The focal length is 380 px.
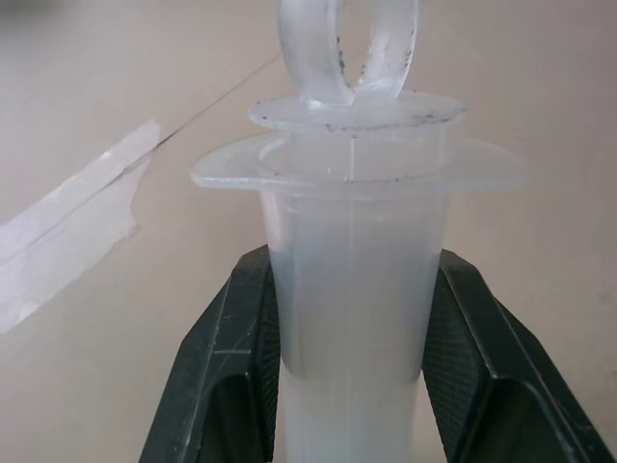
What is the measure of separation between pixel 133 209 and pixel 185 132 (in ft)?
0.161

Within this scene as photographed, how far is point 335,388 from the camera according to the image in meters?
0.082

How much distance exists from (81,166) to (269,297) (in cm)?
17.7

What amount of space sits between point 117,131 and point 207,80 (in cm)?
5.7

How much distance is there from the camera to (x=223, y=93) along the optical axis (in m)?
0.210

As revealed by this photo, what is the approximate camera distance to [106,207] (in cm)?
19.0

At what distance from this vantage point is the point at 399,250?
0.068 m

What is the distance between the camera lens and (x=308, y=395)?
0.086m

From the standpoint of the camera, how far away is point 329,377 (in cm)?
8.1

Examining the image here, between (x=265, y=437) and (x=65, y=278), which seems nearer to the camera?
(x=265, y=437)

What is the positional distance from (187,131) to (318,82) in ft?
0.508

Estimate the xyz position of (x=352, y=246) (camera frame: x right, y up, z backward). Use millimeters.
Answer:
(8, -2, -67)

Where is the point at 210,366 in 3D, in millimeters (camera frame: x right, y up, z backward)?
(-16, -21, -61)

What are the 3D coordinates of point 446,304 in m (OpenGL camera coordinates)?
(0.025, -0.013, -0.070)

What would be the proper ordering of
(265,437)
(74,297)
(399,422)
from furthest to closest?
(74,297) > (399,422) > (265,437)

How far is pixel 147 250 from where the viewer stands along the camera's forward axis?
0.584ft

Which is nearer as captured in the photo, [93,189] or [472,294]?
[472,294]

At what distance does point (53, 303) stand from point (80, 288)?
14 mm

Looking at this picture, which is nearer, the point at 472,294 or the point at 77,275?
the point at 472,294

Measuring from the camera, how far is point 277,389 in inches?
2.96

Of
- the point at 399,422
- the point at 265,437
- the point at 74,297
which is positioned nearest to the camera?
the point at 265,437

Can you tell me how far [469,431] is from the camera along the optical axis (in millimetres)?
62
